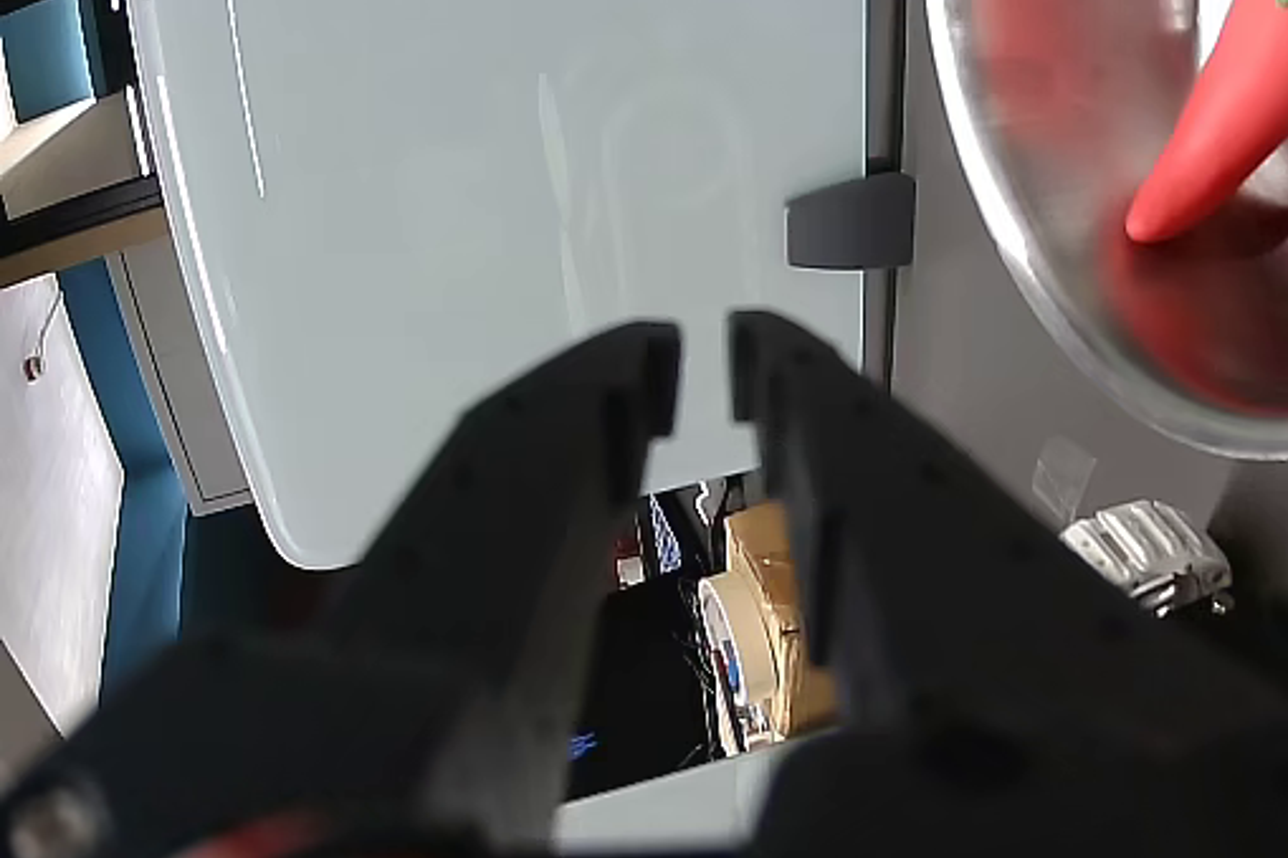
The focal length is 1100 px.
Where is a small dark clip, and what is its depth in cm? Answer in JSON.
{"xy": [848, 218], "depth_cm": 56.9}
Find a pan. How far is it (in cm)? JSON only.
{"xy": [1013, 191], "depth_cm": 31.6}
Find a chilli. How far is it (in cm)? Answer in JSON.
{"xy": [1258, 51], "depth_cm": 26.6}
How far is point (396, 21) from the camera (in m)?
0.450
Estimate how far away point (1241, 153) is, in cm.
29.1
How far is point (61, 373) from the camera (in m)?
3.664
